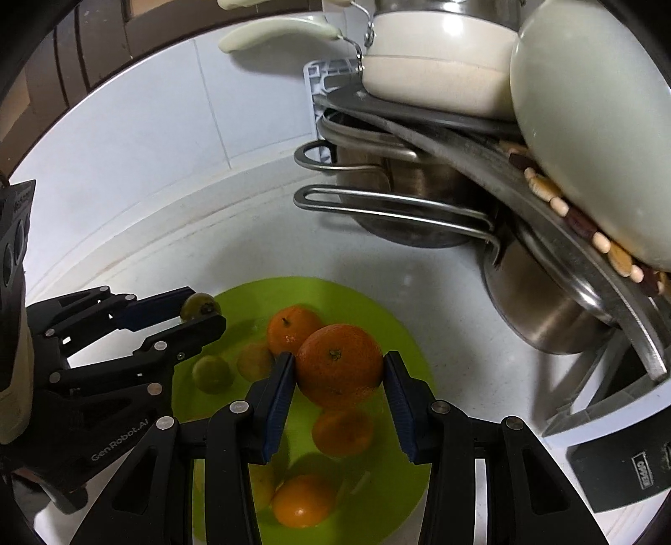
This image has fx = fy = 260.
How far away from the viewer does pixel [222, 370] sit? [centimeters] The depth is 16.3 cm.
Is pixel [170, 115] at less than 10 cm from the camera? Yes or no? no
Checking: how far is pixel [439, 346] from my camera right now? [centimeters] Its depth is about 18.7 cm.
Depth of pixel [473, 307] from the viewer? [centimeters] Around 20.5 cm.
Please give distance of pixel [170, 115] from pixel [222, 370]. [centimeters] Looks like 30.0 cm.
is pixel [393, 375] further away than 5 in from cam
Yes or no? no
